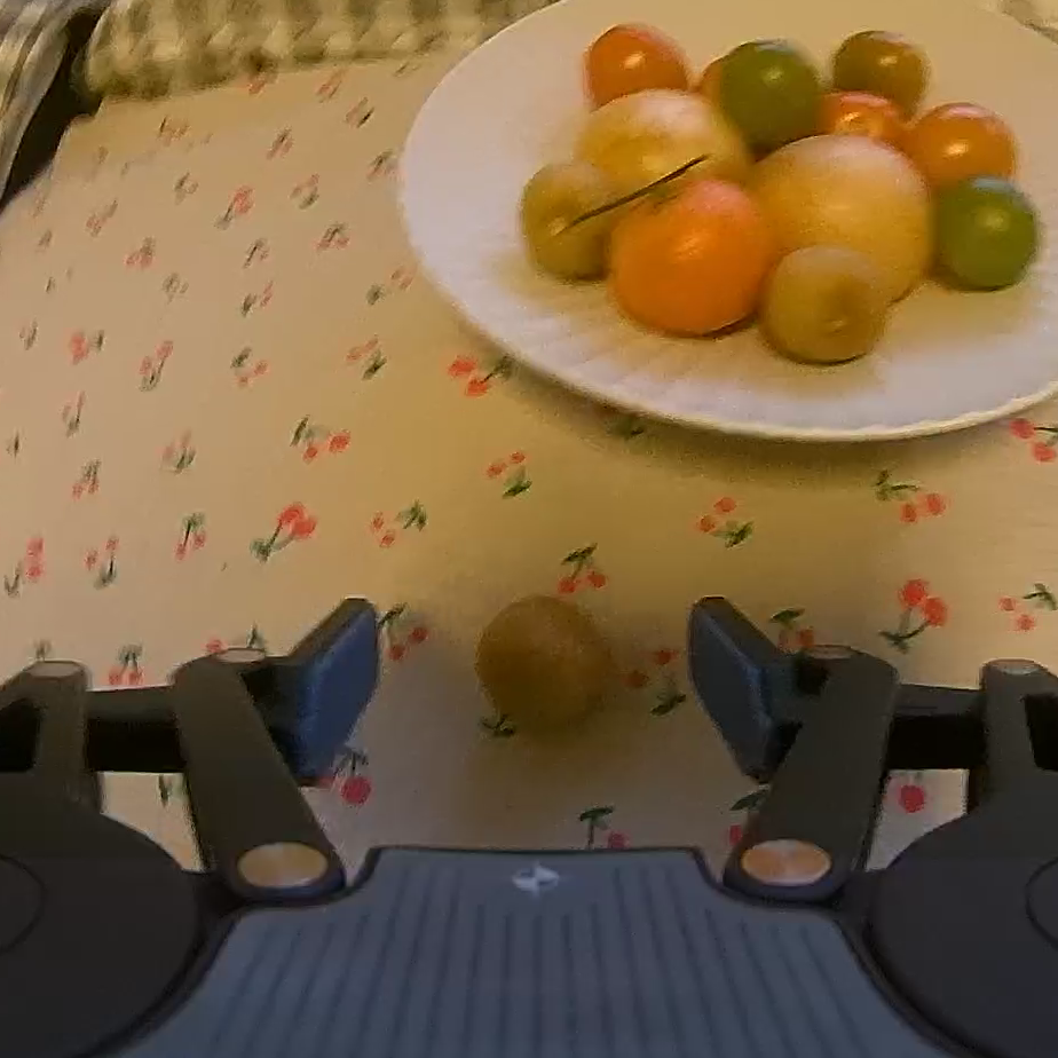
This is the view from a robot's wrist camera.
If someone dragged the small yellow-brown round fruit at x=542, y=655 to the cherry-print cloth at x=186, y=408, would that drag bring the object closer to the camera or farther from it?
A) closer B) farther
B
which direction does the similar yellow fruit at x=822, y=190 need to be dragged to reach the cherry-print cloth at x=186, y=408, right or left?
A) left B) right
A
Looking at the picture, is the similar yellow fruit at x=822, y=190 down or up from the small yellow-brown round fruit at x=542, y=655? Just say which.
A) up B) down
A
